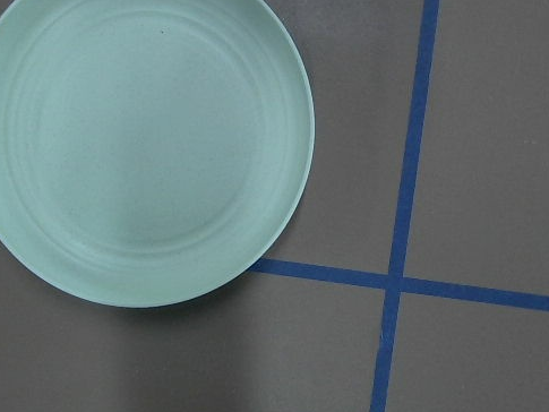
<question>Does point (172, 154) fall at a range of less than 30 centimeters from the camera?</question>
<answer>No</answer>
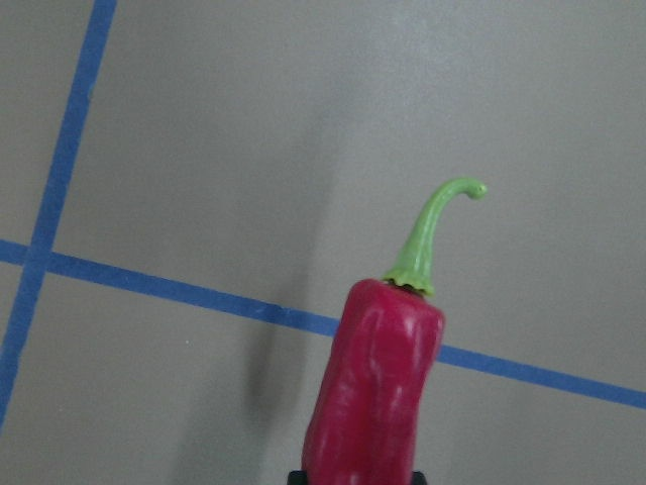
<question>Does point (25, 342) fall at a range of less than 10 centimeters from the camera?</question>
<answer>No</answer>
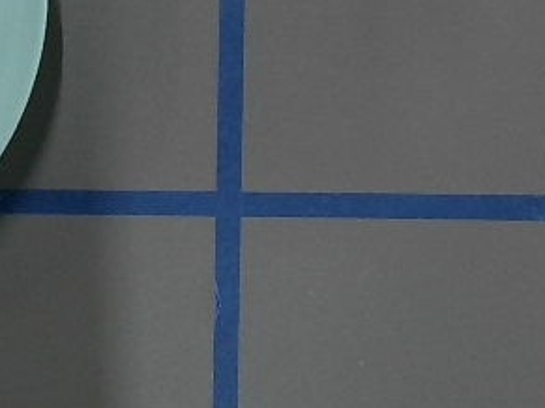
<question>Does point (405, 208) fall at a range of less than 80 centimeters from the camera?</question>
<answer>Yes</answer>
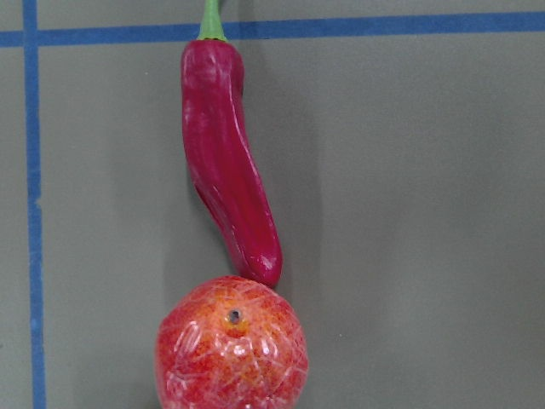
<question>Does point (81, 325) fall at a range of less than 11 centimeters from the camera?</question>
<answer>No</answer>
